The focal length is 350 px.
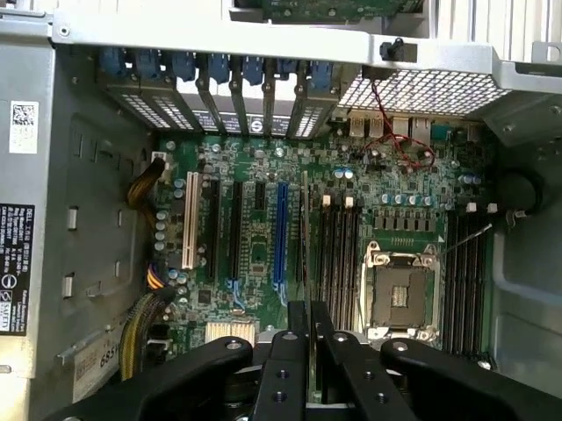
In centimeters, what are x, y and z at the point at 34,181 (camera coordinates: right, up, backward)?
(-12.1, 1.6, -16.8)

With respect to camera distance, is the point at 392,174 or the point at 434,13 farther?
the point at 434,13

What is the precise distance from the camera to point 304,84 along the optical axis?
8.38 inches

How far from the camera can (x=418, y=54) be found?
0.582ft

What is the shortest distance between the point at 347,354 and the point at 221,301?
9.35 inches

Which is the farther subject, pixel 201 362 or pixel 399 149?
pixel 399 149

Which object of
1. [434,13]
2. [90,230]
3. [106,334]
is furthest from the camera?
[434,13]

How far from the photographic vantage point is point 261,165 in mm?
324

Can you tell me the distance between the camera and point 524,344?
289 millimetres

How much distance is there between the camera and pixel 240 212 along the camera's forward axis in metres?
0.312

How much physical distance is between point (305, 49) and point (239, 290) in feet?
0.718

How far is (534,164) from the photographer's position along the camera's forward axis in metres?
0.287

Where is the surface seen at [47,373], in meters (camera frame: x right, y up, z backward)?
(-0.122, -0.083, -0.179)

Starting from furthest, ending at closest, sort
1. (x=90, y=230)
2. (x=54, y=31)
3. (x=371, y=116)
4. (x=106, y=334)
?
(x=371, y=116) > (x=106, y=334) > (x=90, y=230) > (x=54, y=31)

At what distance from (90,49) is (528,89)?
0.834ft

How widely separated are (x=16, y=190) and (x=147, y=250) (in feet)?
0.502

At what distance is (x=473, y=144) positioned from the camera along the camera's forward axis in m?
0.335

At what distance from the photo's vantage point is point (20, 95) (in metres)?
0.168

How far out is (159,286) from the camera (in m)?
0.277

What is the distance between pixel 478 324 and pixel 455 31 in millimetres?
298

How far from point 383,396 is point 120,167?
0.790ft

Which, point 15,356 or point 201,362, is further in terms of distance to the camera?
point 15,356

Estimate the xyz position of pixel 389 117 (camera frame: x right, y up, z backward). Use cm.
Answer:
(9.7, 8.6, -30.7)
